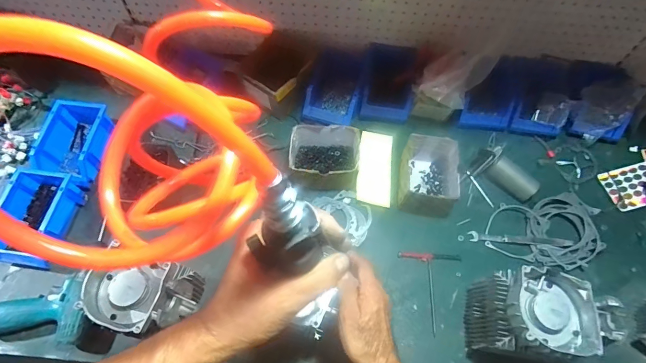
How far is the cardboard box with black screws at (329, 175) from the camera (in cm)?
80.8
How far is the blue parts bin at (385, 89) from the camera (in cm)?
86.3
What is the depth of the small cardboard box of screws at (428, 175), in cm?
79.3
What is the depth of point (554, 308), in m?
0.550
